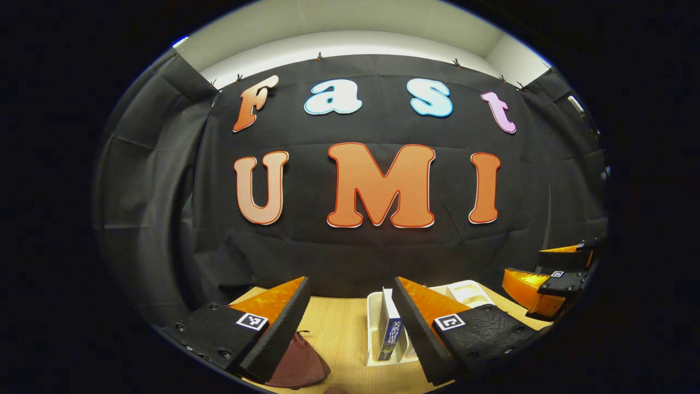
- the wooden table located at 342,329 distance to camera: 17 in
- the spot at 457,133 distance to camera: 20 in
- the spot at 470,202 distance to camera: 21 in
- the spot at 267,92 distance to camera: 24 in
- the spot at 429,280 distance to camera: 23 in
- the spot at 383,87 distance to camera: 22 in
